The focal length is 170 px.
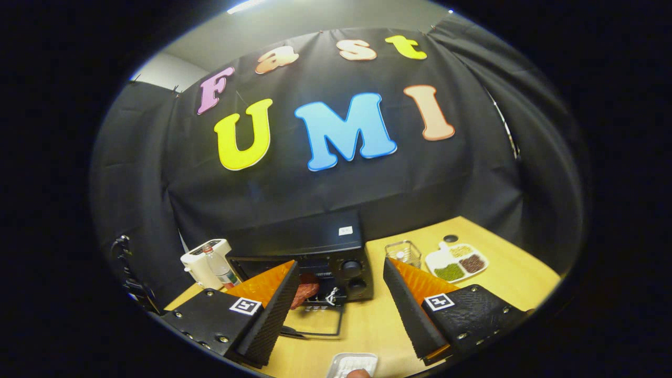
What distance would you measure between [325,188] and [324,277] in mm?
358

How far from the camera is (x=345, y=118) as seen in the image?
0.577 m

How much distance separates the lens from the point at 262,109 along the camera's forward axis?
1.942 ft

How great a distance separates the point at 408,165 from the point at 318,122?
1.269ft

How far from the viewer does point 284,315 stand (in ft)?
0.272

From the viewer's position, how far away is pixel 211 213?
639 mm

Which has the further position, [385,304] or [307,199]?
[307,199]

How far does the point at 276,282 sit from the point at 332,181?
534mm

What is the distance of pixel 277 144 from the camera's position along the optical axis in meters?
0.615

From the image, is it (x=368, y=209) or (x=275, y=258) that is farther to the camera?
(x=368, y=209)

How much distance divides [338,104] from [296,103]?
17.1cm

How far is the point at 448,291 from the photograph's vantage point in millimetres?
70

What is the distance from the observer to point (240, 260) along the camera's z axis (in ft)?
1.062

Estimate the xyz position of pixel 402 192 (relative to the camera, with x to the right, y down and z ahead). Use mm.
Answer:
(248, 3, 606)

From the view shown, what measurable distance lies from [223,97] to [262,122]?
35.3cm

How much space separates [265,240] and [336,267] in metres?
0.211

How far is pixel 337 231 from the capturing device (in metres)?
0.377

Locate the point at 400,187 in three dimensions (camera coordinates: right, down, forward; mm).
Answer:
(238, -20, 603)

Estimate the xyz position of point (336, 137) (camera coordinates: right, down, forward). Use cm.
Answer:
(-0.5, -22.7, 58.9)

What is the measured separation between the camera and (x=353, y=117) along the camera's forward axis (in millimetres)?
572

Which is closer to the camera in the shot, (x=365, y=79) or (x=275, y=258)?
(x=275, y=258)
